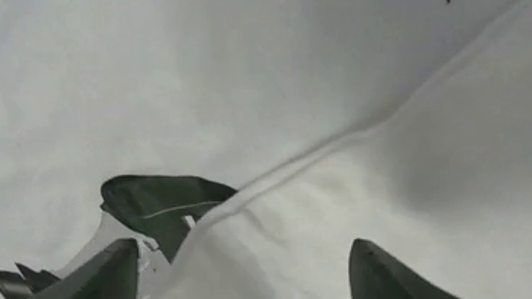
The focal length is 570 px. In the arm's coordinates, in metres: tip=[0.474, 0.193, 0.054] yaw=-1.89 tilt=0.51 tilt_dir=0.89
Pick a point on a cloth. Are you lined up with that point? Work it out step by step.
Cloth: pixel (12, 34)
Where the gripper would land: (303, 163)
Gap right in the picture ≈ -0.111 m
Gap up in the picture ≈ 0.021 m
Picture right, in the arm's axes = (cos(yaw), sin(yaw)) = (cos(-1.89), sin(-1.89)) = (-0.314, -0.949)
Picture up, in the arm's axes = (-sin(yaw), cos(yaw)) = (0.949, -0.314)
Move = gap right * picture right + gap up * picture up = -0.111 * (-0.314, -0.949) + 0.021 * (0.949, -0.314) = (0.055, 0.099) m
Target = tip + move = (0.474, 0.193) + (0.055, 0.099) = (0.529, 0.292) m
Length of the move = sqrt(0.055^2 + 0.099^2) = 0.113 m
Lined up (within 0.02 m)? 0.113 >= 0.02, so no
